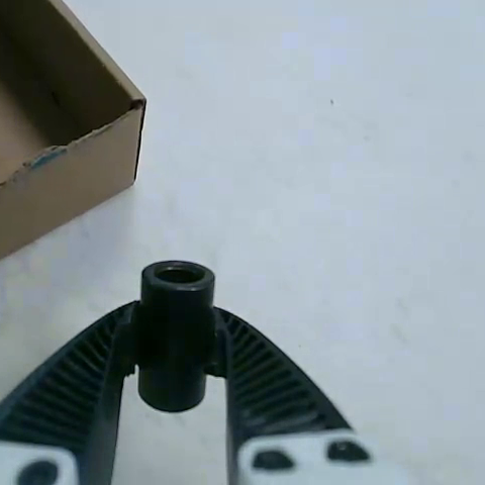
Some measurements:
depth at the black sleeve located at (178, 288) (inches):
4.6
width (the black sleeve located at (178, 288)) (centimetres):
2.1
